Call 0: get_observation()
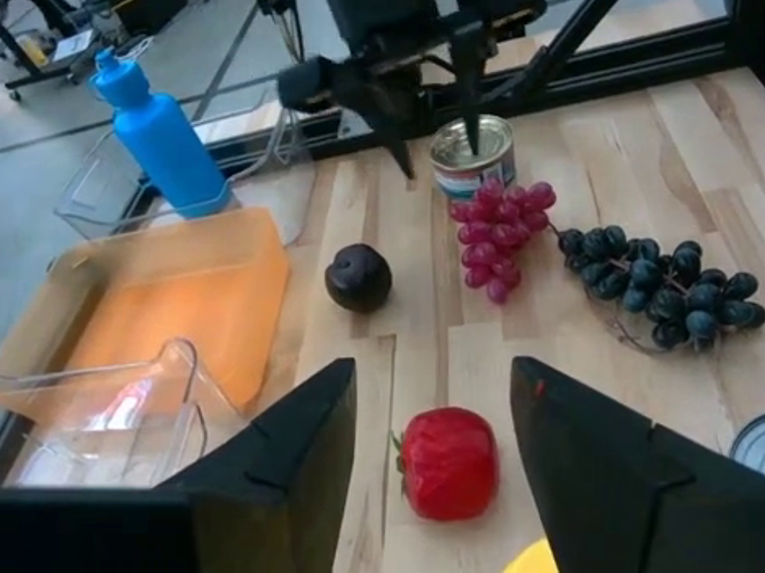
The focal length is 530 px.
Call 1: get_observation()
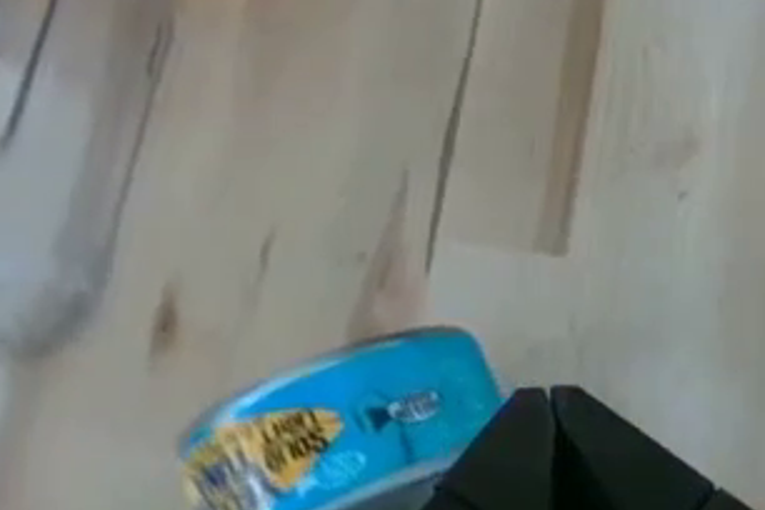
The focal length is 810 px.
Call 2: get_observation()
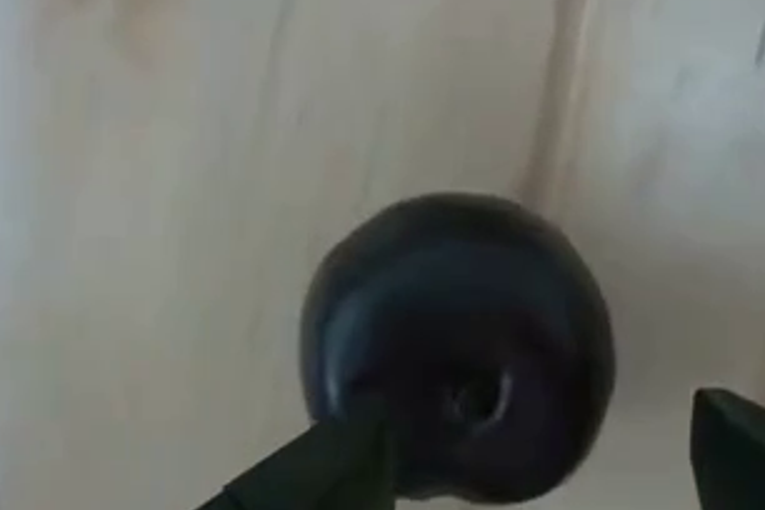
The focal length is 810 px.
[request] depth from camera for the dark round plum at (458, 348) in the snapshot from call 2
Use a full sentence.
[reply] The scene depth at the dark round plum at (458, 348) in the snapshot from call 2 is 12.6 centimetres.
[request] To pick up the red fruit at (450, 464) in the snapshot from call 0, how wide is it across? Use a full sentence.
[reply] Width-wise, the red fruit at (450, 464) in the snapshot from call 0 comes in at 5.8 centimetres.
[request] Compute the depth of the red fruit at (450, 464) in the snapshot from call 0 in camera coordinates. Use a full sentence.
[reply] The distance between the lens and the red fruit at (450, 464) in the snapshot from call 0 is 30.4 centimetres.
